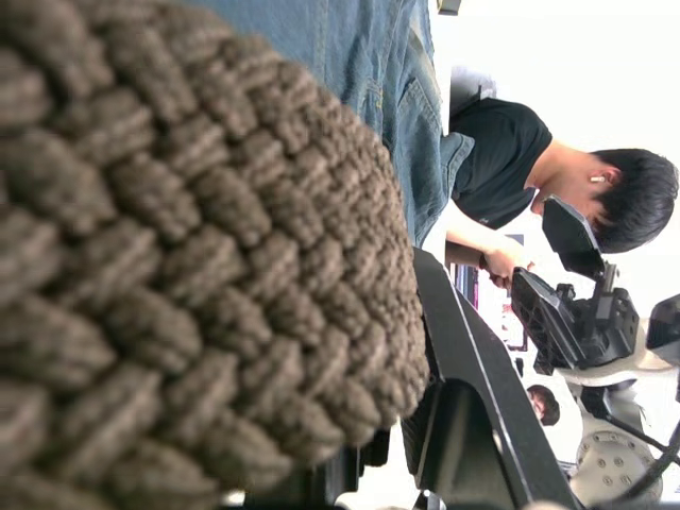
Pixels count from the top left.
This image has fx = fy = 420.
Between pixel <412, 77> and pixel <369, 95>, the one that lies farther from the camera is pixel <412, 77>.
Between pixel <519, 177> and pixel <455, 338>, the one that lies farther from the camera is pixel <519, 177>.
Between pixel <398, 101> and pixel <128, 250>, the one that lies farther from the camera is pixel <398, 101>.
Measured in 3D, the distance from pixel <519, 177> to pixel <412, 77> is sixty-six centimetres.
